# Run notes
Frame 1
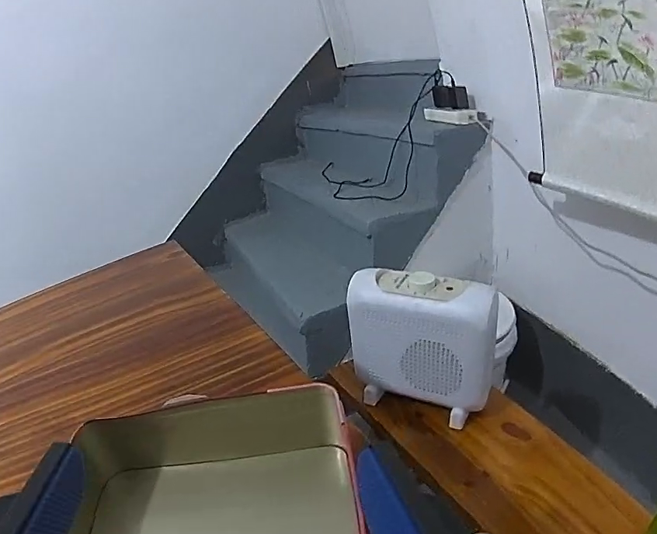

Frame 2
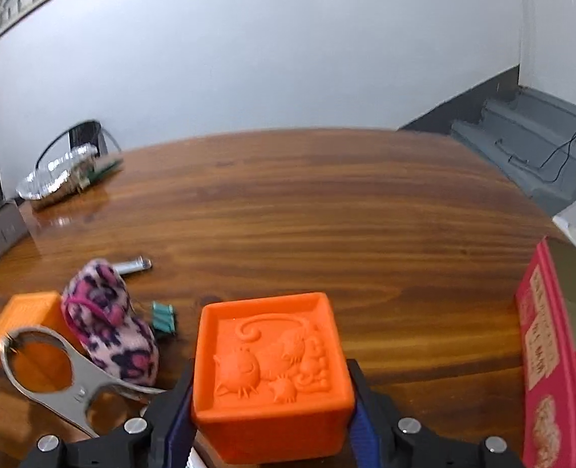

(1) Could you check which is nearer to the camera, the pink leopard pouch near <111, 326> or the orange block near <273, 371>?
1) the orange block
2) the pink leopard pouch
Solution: 1
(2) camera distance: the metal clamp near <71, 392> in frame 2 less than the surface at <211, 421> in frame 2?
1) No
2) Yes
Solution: 1
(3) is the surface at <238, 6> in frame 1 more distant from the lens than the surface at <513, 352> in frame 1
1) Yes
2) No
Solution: 1
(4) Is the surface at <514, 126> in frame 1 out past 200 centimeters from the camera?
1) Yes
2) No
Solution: 2
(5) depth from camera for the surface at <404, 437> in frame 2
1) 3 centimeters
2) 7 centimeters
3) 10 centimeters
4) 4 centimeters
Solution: 2
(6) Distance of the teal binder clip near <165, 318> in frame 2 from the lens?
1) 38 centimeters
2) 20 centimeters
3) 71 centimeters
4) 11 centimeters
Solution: 2
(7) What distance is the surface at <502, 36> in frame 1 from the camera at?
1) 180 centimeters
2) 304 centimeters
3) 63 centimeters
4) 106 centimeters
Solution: 4
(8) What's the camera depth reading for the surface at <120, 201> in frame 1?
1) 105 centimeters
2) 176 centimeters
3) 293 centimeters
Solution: 2
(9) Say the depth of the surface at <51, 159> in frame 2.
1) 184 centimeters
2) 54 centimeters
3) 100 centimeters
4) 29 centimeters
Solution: 1
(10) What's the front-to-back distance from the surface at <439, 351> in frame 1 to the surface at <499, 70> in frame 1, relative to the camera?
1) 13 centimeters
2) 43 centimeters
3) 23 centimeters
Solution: 2
